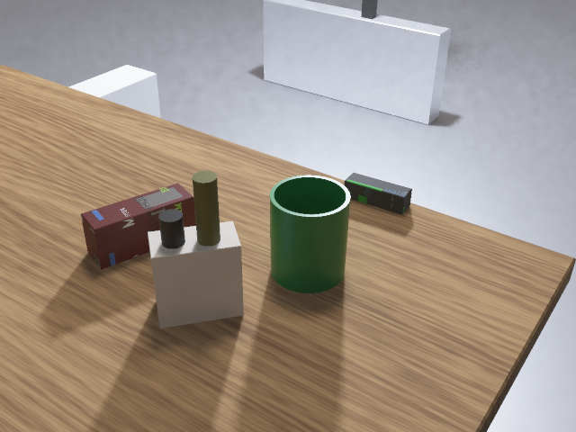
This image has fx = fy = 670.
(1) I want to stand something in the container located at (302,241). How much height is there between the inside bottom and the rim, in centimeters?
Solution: 7.9
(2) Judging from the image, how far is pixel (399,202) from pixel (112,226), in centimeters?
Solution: 29.1
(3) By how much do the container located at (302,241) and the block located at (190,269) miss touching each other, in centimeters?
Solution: 3.6
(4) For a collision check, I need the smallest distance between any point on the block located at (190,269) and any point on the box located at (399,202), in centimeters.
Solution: 19.2
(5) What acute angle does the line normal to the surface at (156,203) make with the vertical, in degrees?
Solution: 1
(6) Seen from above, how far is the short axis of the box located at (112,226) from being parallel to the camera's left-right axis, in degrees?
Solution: 54
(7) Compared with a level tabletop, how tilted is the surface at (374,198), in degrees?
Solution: 90
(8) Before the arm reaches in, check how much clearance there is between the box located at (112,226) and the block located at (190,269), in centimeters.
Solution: 6.8
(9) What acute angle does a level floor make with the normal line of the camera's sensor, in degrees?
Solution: 33
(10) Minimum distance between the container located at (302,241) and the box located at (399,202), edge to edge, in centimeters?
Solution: 10.0
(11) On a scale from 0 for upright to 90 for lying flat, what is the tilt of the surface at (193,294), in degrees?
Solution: 0
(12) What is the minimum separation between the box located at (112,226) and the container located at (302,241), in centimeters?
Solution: 8.8
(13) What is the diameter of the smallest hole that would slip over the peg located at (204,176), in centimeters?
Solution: 1.9
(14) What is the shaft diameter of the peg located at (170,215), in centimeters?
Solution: 1.9
